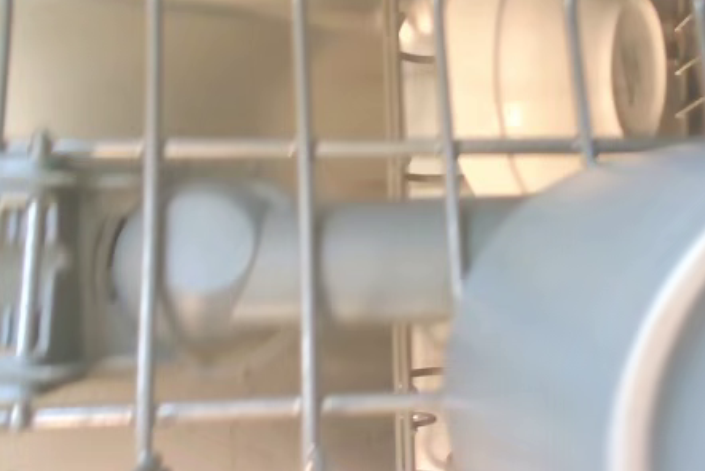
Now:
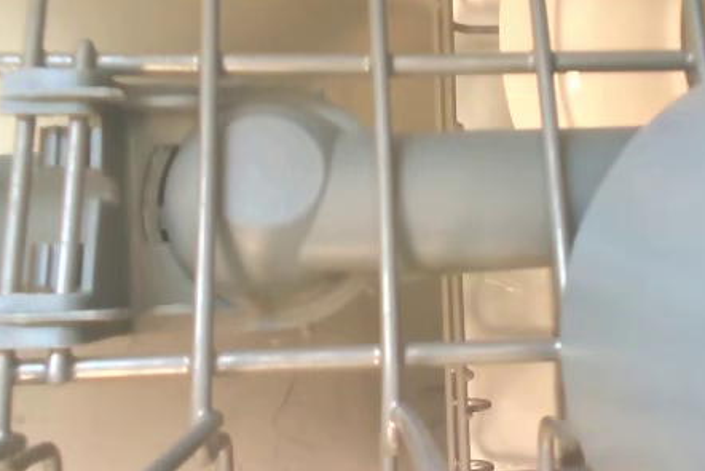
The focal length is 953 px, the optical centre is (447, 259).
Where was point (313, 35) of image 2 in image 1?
[270, 65]
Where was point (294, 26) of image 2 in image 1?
[252, 56]
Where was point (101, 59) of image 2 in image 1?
[55, 147]
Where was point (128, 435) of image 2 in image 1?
[91, 447]
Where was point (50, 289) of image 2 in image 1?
[11, 348]
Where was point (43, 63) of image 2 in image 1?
[3, 151]
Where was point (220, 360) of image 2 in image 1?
[160, 409]
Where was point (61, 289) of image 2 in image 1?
[20, 351]
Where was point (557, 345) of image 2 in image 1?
[451, 397]
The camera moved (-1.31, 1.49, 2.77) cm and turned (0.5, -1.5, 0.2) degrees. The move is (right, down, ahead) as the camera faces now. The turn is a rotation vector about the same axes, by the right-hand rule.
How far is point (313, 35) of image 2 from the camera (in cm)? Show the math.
In image 1: (270, 65)
Lens distortion: small
Corrected for the turn = (270, 65) rotated by (-0.5, 1.5, -0.2) degrees = (295, 75)
Parallax in y = 75 - 35 = 40 px
Pixels from centre = 75 - 259 = -184 px
Depth = (focal length * move down - pixels from centre * move ahead) / parallax = (953 * 1.49 - (-184) * 2.77) / 40 = (1419.97 - (-509.68)) / 40 = 1929.65 / 40 = 48.2 cm
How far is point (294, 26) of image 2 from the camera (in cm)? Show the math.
In image 1: (252, 56)
Lens distortion: small
Corrected for the turn = (252, 56) rotated by (-0.5, 1.5, -0.2) degrees = (278, 66)
Parallax in y = 66 - 26 = 40 px
Pixels from centre = 66 - 259 = -193 px
Depth = (focal length * move down - pixels from centre * move ahead) / parallax = (953 * 1.49 - (-193) * 2.77) / 40 = (1419.97 - (-534.61)) / 40 = 1954.58 / 40 = 48.9 cm
